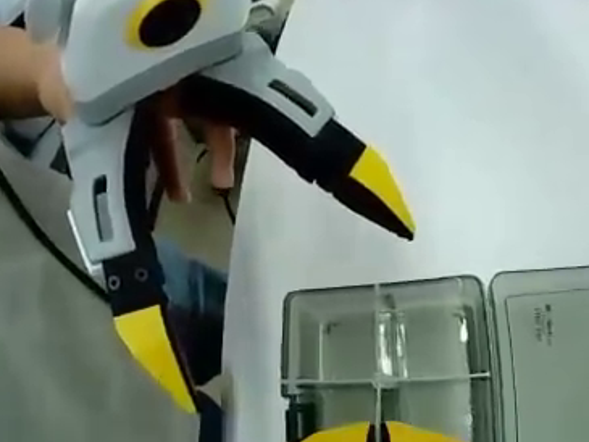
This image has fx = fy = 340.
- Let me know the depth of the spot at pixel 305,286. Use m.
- About 0.252 m.
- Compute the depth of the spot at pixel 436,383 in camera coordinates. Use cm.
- About 18.2 cm.
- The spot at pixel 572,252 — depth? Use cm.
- About 17.8 cm.
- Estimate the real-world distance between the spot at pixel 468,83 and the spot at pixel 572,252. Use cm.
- About 19.5 cm.
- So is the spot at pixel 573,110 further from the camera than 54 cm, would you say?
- Nope.
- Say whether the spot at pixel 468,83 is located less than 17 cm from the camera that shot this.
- Nope.
